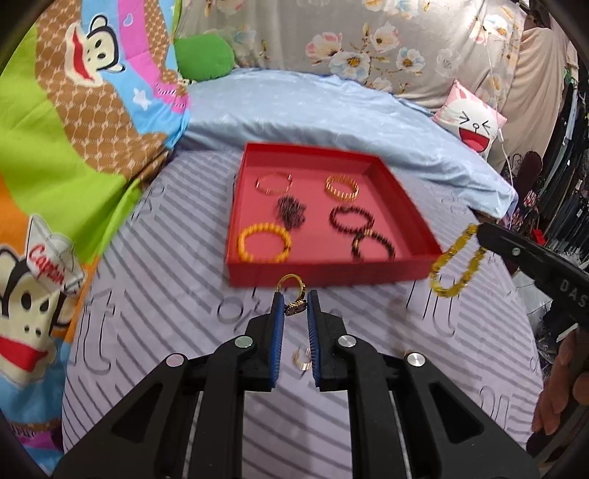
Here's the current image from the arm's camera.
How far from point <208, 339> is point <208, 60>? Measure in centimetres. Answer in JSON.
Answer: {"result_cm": 108.2}
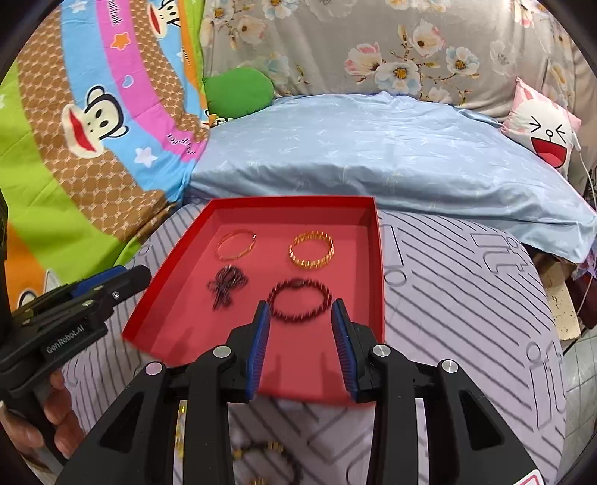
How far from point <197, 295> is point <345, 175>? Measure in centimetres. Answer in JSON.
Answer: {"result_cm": 31.2}
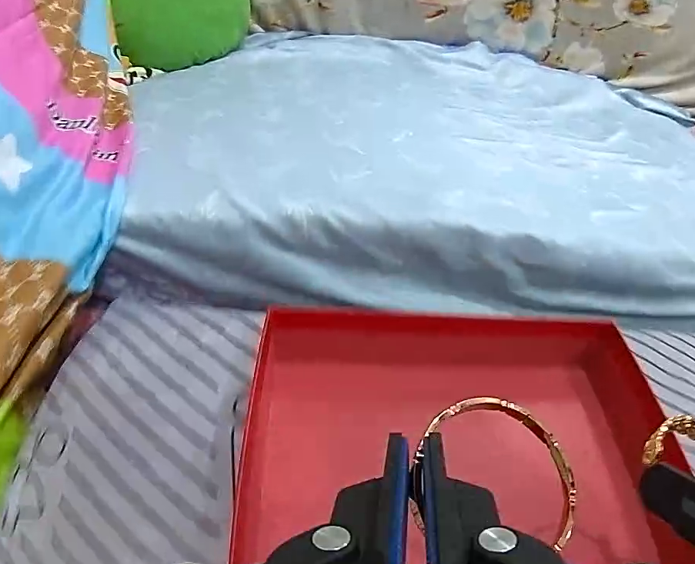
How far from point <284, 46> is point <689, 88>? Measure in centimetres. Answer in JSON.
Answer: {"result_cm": 100.8}
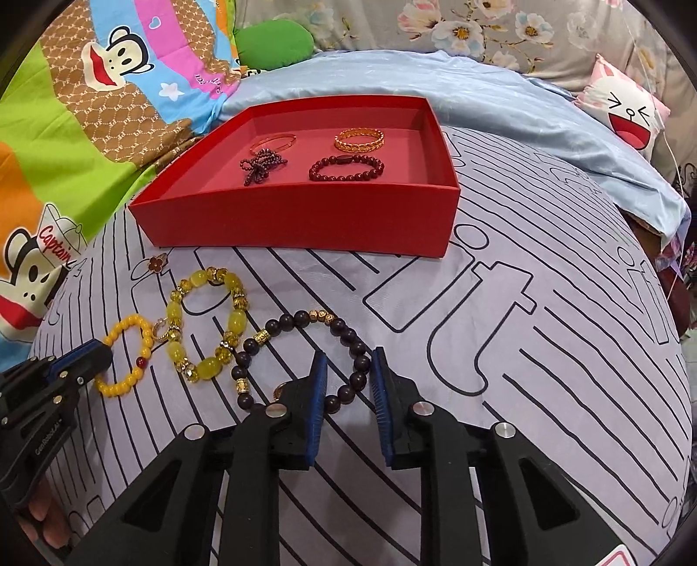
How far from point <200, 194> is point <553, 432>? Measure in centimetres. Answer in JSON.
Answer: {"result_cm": 23.7}
